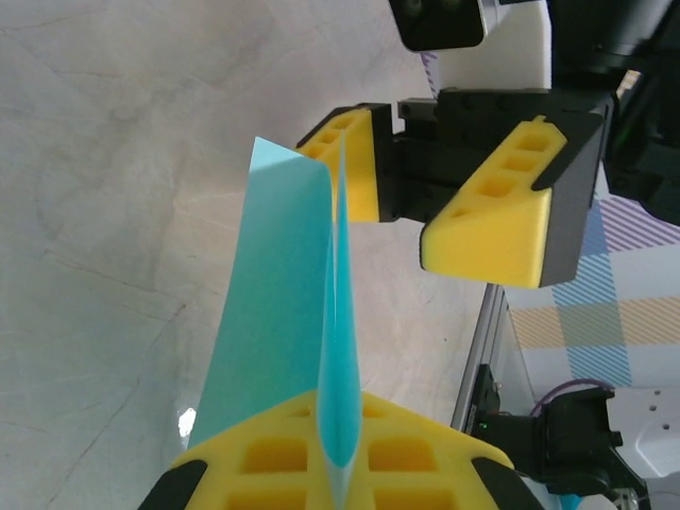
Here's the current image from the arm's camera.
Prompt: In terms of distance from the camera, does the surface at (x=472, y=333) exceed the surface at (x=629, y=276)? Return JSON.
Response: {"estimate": false}

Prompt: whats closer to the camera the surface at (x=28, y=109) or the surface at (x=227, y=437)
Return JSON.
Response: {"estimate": "surface at (x=227, y=437)"}

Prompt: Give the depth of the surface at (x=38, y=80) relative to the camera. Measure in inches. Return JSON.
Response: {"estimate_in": 5.8}

